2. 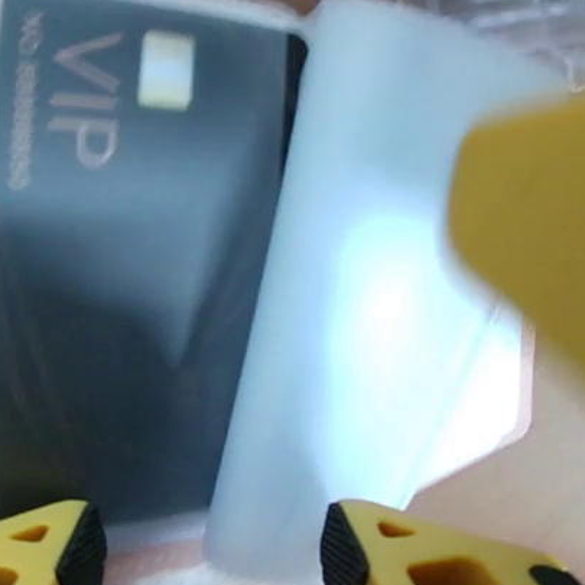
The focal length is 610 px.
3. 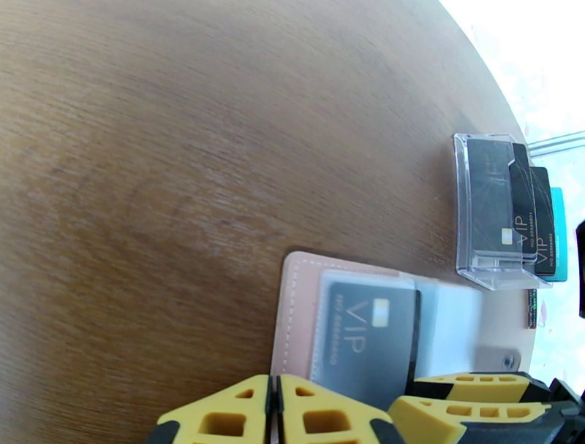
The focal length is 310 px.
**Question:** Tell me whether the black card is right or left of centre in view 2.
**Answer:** left

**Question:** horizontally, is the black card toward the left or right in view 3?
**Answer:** right

